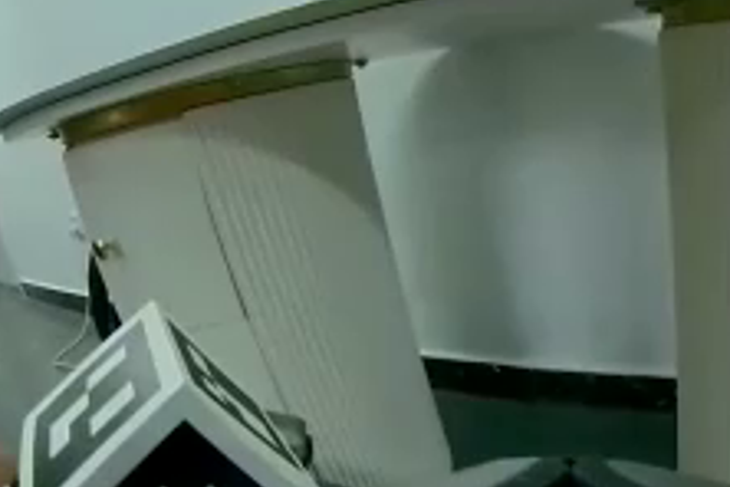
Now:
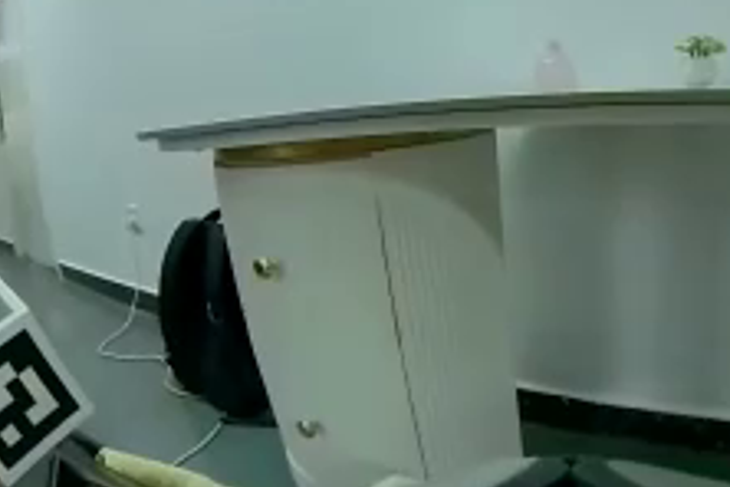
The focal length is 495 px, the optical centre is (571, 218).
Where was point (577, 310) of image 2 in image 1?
[499, 268]
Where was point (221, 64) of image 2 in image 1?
[129, 59]
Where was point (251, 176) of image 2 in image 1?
[95, 151]
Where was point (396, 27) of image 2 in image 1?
out of view
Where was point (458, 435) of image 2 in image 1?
[348, 412]
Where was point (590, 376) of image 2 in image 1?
[524, 338]
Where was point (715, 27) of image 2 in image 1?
out of view
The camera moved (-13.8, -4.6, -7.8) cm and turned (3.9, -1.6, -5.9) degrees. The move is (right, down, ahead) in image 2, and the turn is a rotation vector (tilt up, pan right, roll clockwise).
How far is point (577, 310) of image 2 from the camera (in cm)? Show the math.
Same point in image 1: (499, 268)
Lens distortion: small
Corrected for the turn = (499, 268) rotated by (-3.9, 1.6, 5.9) degrees = (506, 295)
Parallax in x = 506 - 577 = -71 px
Pixels from centre = 506 - 571 = -65 px
Depth = (focal length * move right - pixels from centre * move ahead) / parallax = (495 * (-13.8) - (-65) * (-7.8)) / (-71) = (-6831 - 507) / (-71) = -7338 / (-71) = 103.4 cm
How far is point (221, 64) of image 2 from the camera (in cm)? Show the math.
Same point in image 1: (129, 59)
Lens distortion: too large to triangulate
Estimated depth: about 117.6 cm
